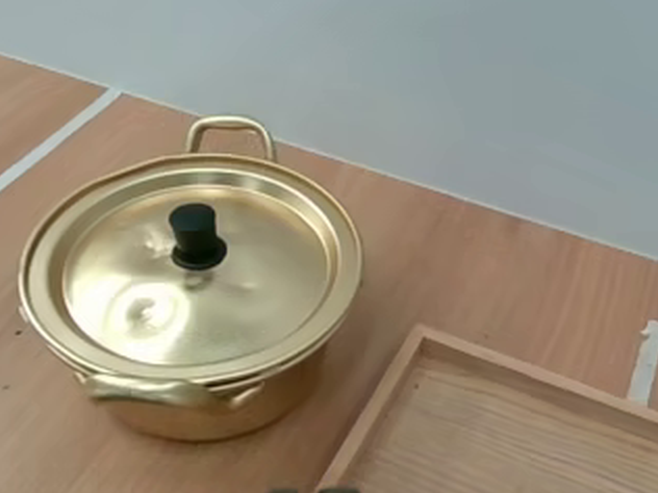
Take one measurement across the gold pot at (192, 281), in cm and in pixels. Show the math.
Physical size ≈ 16.7 cm
Edge pixels: (112, 175), (298, 402)
Size in pixels = √((298 − 112)² + (402 − 175)²) = 293 px
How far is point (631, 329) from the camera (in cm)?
50.3
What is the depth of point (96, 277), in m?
0.407
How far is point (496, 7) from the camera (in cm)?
47.6
